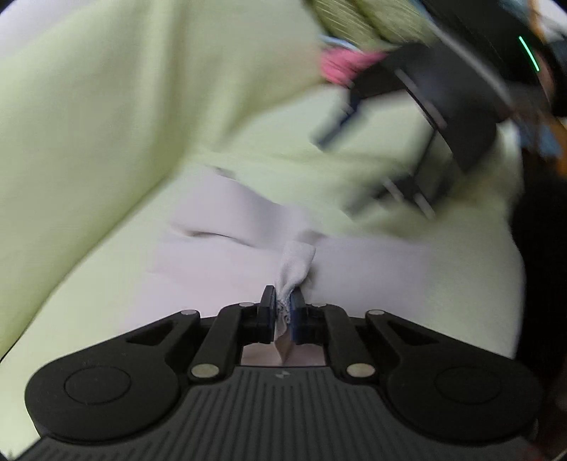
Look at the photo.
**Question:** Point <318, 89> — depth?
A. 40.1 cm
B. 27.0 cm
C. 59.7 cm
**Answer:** C. 59.7 cm

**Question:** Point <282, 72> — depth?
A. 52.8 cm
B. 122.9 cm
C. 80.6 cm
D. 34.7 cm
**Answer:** A. 52.8 cm

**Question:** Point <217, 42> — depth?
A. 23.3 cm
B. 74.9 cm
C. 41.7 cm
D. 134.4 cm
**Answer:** C. 41.7 cm

